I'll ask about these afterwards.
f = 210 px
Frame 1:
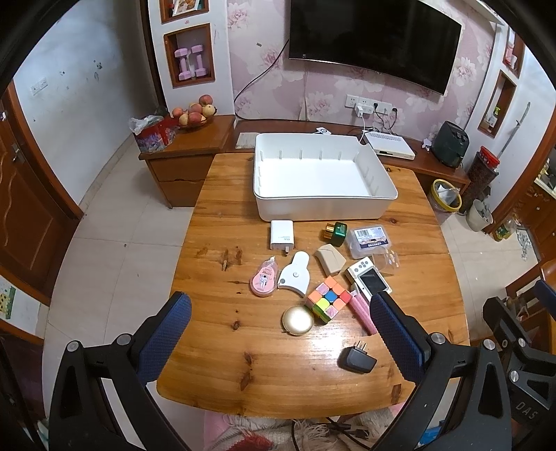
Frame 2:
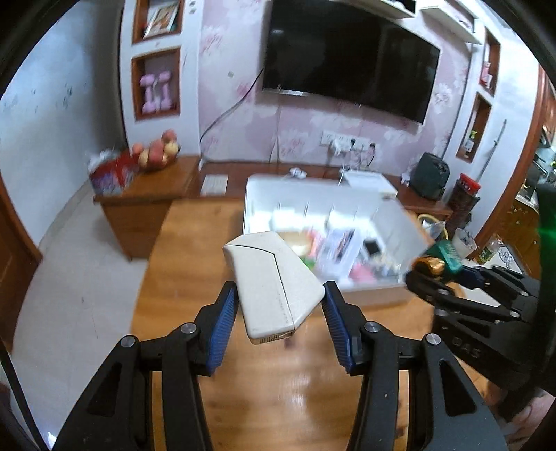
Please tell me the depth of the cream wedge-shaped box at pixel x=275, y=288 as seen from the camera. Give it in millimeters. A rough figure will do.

About 102 mm.

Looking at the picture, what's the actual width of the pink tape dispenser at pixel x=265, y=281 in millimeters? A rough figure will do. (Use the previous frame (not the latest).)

I'd estimate 41 mm.

